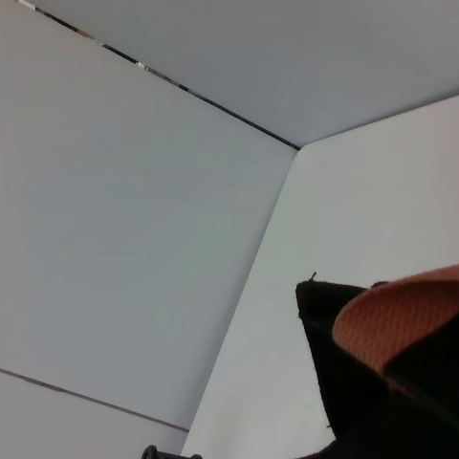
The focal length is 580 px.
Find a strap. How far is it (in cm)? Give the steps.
Location: (391, 316)
Opposite edges: (404, 278), (441, 326)
Size in pixels = √((441 − 404)² + (326 − 278)²) = 61 px
Physical size ≈ 1.8 cm
Depth = focal length × physical size ÷ size in pixels = 580 × 1.8 ÷ 61 = 17.1 cm
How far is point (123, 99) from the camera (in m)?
0.742
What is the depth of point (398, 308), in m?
0.182
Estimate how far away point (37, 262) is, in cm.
70.6
